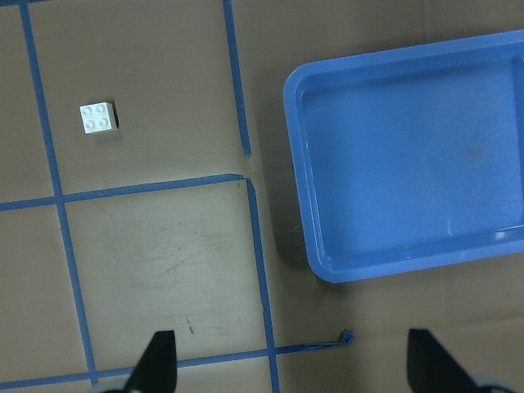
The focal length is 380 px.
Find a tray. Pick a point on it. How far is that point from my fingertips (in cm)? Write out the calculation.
Where the fingertips would meet: at (293, 334), depth ~ 16.0 cm
Tray: at (406, 134), depth ~ 47.9 cm
Ahead = object depth - fingertip depth = 47.9 - 16.0 = 31.9 cm
Right of the fingertips ~ 16.7 cm
Down from the fingertips ~ -13.7 cm
Distance = sqrt(ahead**2 + right**2 + down**2) = sqrt(31.9**2 + 16.7**2 + (-13.7)**2) = 38.5 cm
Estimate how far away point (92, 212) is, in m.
0.484
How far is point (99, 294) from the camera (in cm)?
49.6
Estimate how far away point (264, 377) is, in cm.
51.5
